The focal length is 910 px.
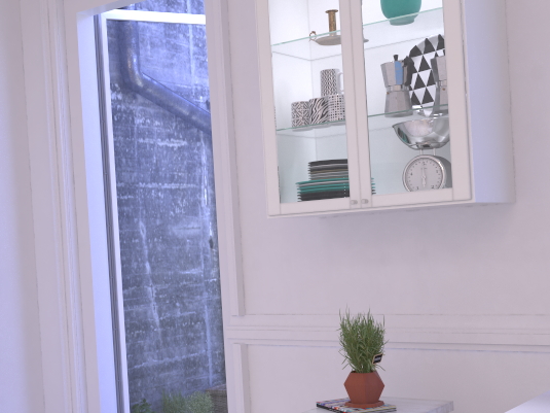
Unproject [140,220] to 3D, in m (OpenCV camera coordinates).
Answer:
(-0.73, 0.08, 4.93)

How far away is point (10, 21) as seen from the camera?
15.8 ft

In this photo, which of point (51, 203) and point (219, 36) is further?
point (51, 203)

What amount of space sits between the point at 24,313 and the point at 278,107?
205 centimetres

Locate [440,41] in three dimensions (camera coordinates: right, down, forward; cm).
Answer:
(55, -54, 315)

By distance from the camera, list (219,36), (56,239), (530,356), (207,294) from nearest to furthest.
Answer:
(530,356), (219,36), (56,239), (207,294)

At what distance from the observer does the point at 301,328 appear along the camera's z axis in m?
3.89

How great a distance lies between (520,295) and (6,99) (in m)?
2.82

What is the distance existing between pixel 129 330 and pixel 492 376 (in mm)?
2120

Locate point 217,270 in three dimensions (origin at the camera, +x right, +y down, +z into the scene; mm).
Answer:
(-327, 362, 5161)

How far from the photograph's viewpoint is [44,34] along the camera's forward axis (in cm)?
472

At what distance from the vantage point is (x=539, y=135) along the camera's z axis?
3371 mm

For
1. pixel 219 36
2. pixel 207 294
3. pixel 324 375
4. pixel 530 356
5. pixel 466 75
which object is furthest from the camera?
pixel 207 294

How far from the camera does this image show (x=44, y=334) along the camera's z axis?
4799mm

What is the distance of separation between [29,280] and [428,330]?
2.26 m

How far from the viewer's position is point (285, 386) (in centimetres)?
395

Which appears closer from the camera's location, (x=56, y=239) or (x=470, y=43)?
(x=470, y=43)

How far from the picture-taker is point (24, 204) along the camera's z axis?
15.7ft

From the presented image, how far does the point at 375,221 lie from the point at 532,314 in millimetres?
704

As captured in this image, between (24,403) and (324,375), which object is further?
(24,403)

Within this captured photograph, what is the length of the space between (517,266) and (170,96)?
2365 millimetres

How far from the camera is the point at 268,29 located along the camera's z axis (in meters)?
3.53

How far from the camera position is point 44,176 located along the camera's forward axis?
479 centimetres
